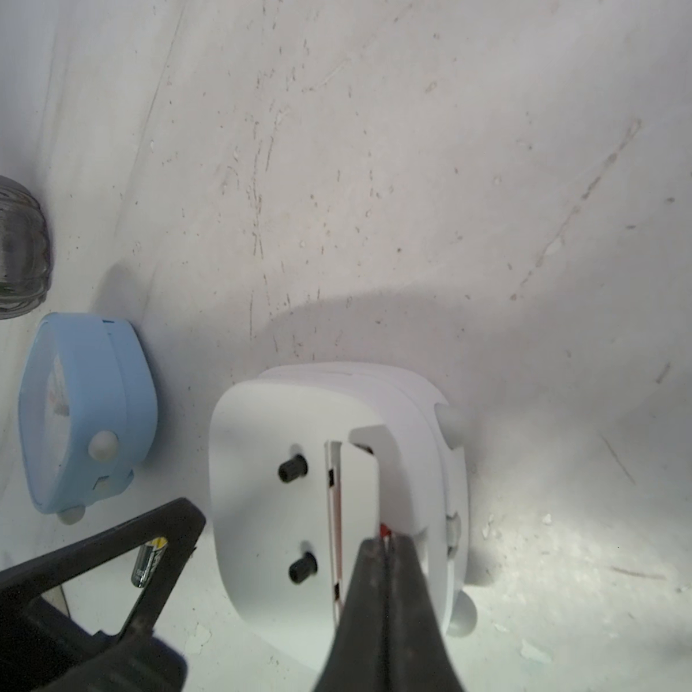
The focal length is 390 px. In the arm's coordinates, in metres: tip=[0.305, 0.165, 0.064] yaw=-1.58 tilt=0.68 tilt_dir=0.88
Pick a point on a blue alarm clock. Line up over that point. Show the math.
Blue alarm clock: at (88, 390)
Spot straight below the gripper: (460, 484)
Gap right in the picture ≈ -0.177 m
Gap up in the picture ≈ 0.020 m
Picture right, in the arm's axes = (cos(yaw), sin(yaw)) = (cos(-1.58), sin(-1.58)) = (-0.009, -1.000)
Picture up, in the arm's axes = (-sin(yaw), cos(yaw)) = (1.000, -0.009)
Move = gap right × picture right + gap up × picture up = -0.177 × (-0.009, -1.000) + 0.020 × (1.000, -0.009) = (0.022, 0.177) m
Target = tip + move = (0.305, 0.165) + (0.022, 0.177) = (0.327, 0.342) m
Distance to move = √(0.022² + 0.177²) = 0.178 m
Lined up before the move (within 0.02 m)? 0.178 ≥ 0.02, so no
